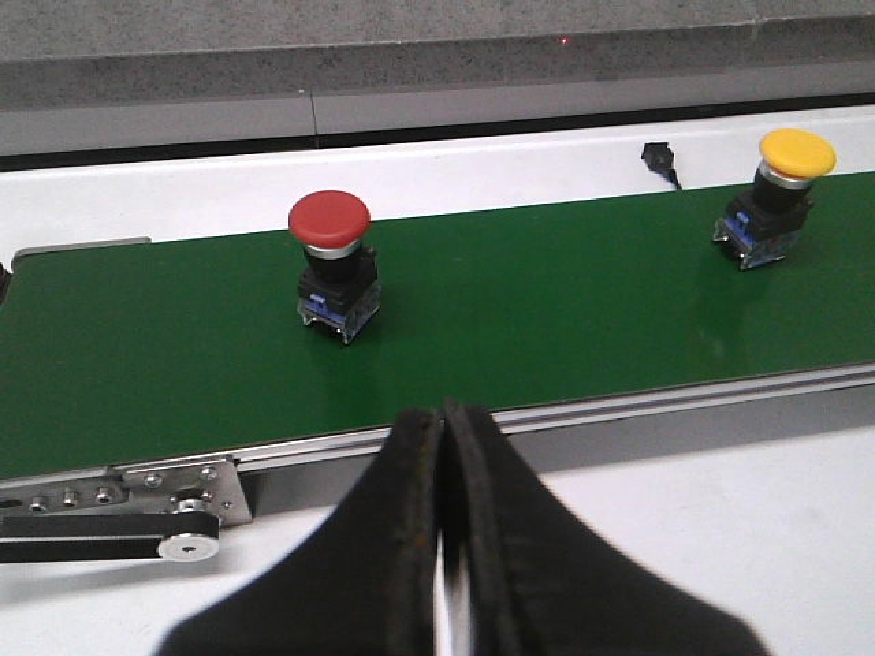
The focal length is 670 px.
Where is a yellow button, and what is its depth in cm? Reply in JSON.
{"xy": [797, 153], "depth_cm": 34.0}
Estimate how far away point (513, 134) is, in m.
0.608
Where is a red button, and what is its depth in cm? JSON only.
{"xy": [326, 219], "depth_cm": 30.2}
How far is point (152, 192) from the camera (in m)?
0.538
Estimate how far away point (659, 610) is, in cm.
6.1
